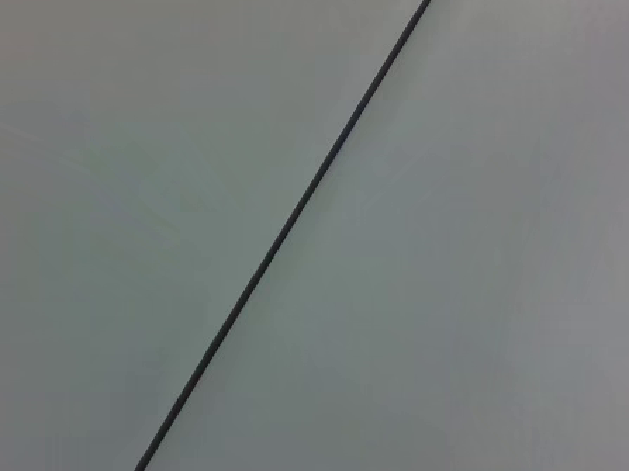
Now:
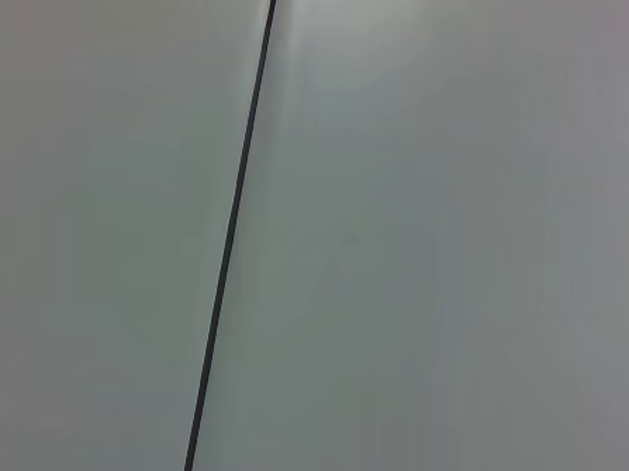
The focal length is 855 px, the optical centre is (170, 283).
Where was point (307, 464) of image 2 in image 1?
[393, 280]
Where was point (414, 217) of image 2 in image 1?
[597, 89]
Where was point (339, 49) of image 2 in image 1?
out of view
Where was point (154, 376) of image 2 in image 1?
[280, 140]
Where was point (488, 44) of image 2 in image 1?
out of view
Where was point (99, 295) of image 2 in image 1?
[255, 41]
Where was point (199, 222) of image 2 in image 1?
[380, 8]
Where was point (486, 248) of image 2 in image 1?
out of view
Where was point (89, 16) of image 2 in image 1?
out of view
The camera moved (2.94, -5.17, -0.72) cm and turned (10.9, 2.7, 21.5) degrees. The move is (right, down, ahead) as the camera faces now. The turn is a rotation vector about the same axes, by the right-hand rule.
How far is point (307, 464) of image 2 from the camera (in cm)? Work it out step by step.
Match in image 1: (393, 280)
Lens distortion: small
Without the rotation = (393, 280) rotated by (-10.9, -2.7, -21.5) degrees = (367, 365)
Parallax in y = 365 − 464 = -99 px
Pixels from centre = 365 − 283 = 82 px
Depth = (focal length × move down − pixels from centre × move ahead) ÷ parallax = (855 × (-5.17) − 82 × (-0.72)) ÷ (-99) = (-4420.35 − (-59.04)) ÷ (-99) = -4361.31 ÷ (-99) = 44.1 cm
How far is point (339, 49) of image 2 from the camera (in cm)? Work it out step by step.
Match in image 1: out of view, so can't triangulate
Depth by eye ≈ 59.8 cm
